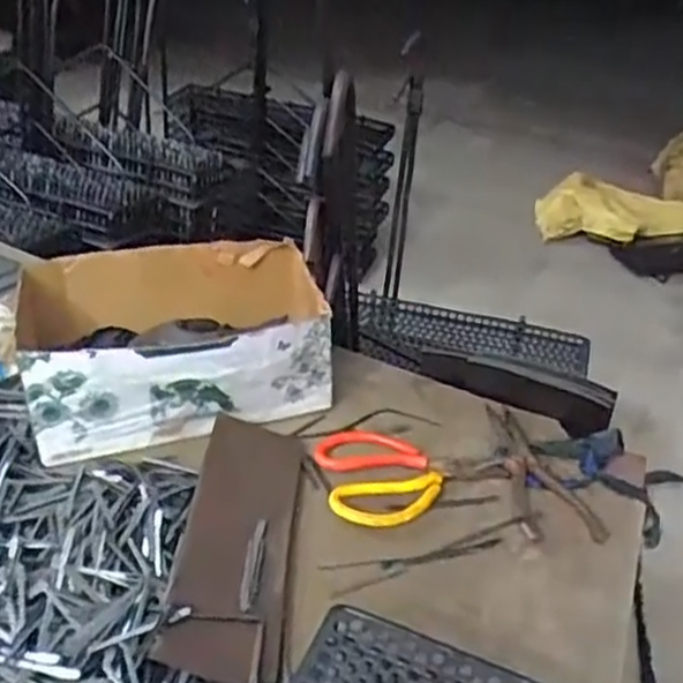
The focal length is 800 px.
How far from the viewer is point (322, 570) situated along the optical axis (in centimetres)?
63.4

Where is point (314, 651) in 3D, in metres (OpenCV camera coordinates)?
(-0.016, 0.186, 0.486)

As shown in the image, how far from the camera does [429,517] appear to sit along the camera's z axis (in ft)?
2.219

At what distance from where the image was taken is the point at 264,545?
631mm

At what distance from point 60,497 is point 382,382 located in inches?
13.38

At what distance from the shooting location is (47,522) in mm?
645

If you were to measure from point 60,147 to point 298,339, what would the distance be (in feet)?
3.322

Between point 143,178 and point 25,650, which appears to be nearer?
point 25,650

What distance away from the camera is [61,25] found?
1642 mm

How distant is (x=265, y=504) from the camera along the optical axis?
65.9 centimetres

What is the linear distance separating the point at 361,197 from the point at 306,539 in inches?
63.95

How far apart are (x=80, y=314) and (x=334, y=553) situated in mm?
396

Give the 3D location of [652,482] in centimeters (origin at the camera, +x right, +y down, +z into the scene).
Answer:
(58.3, 26.5, 150.1)

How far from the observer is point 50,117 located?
1544 mm

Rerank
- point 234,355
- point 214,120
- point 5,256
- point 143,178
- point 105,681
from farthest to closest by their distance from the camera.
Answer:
point 214,120, point 143,178, point 5,256, point 234,355, point 105,681

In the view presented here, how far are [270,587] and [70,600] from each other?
0.463 feet

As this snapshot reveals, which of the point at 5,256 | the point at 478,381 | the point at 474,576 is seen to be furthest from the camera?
the point at 5,256

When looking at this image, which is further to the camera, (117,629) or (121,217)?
(121,217)

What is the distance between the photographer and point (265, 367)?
74.3 centimetres

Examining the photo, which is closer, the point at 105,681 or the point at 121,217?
the point at 105,681

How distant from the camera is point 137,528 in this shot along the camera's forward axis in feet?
2.097

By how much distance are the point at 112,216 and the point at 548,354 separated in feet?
2.344

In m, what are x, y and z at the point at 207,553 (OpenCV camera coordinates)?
(-0.099, 0.156, 0.597)
